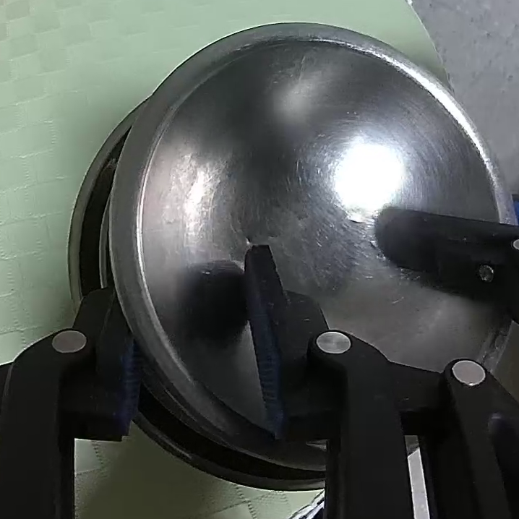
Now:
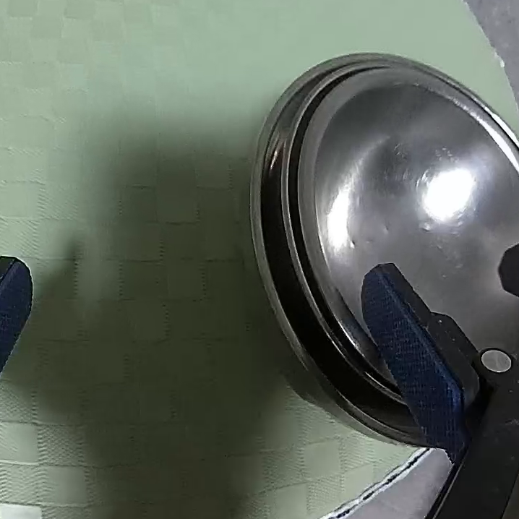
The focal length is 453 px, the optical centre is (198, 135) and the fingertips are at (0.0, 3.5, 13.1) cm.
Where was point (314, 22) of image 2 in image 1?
[181, 20]
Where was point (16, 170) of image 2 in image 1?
out of view
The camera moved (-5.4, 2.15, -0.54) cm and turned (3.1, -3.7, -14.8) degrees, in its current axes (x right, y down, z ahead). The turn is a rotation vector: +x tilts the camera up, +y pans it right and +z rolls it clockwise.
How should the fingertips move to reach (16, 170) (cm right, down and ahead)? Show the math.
Same point in image 1: out of view, so can't triangulate
Depth by eye ≈ 19.5 cm
Right of the camera ≈ -8.3 cm
Down from the camera ≈ 1.6 cm
From the fingertips = (right, down, depth) − fingertips = (-8.3, 1.6, 19.5) − (0.0, 3.5, 13.1) = (-8.3, -1.9, 6.4) cm
Is that point where the fingertips would close? no
